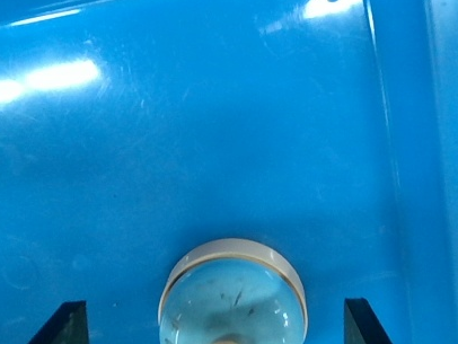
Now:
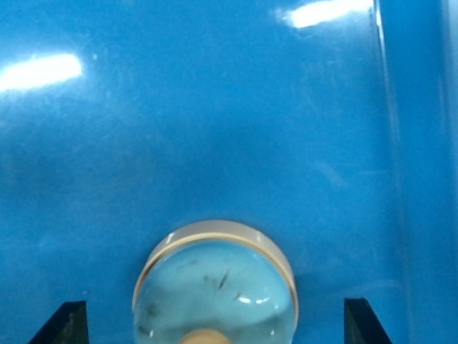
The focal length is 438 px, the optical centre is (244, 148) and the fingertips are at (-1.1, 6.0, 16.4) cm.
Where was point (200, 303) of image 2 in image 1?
[218, 318]
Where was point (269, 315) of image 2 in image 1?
[279, 325]
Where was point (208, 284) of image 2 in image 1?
[224, 301]
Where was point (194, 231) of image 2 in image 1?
[211, 250]
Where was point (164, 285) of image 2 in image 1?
[185, 302]
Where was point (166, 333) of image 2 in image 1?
[188, 343]
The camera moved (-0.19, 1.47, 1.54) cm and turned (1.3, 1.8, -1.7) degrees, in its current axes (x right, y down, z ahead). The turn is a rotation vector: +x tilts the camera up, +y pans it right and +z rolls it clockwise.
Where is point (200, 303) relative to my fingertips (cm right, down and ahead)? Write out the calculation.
Same point in image 1: (218, 318)
Lens distortion: small
With the camera's turn undone = (218, 318) rotated by (-1.3, -1.8, 1.7) degrees = (199, 329)
Parallax in y = 329 - 303 = 26 px
Pixels from centre = 329 - 148 = 181 px
Depth = (focal length * move down - pixels from centre * move ahead) / parallax = (438 * 1.47 - 181 * 1.54) / 26 = (643.86 - 278.74) / 26 = 365.12 / 26 = 14.0 cm
Right of the camera = (x - centre x) * depth / focal length = (200 - 244) * 14.0 / 438 = -1.4 cm
Down from the camera = (y - centre y) * depth / focal length = (303 - 148) * 14.0 / 438 = 5.0 cm
From the fingertips = (right, down, depth) - fingertips = (-1.4, 5.0, 14.0) - (-1.1, 6.0, 16.4) = (-0.3, -1.0, -2.4) cm
Would the fingertips close on that exact spot? maybe
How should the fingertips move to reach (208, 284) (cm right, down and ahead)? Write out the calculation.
Same point in image 1: (224, 301)
Lens distortion: small
With the camera's turn undone = (224, 301) rotated by (-1.3, -1.8, 1.7) degrees = (205, 312)
Parallax in y = 312 - 284 = 28 px
Pixels from centre = 312 - 148 = 164 px
Depth = (focal length * move down - pixels from centre * move ahead) / parallax = (438 * 1.47 - 164 * 1.54) / 28 = (643.86 - 252.56) / 28 = 391.3 / 28 = 14.0 cm
Right of the camera = (x - centre x) * depth / focal length = (208 - 244) * 14.0 / 438 = -1.2 cm
Down from the camera = (y - centre y) * depth / focal length = (284 - 148) * 14.0 / 438 = 4.3 cm
From the fingertips = (right, down, depth) - fingertips = (-1.2, 4.3, 14.0) - (-1.1, 6.0, 16.4) = (-0.1, -1.7, -2.4) cm
Would the fingertips close on that exact spot? no
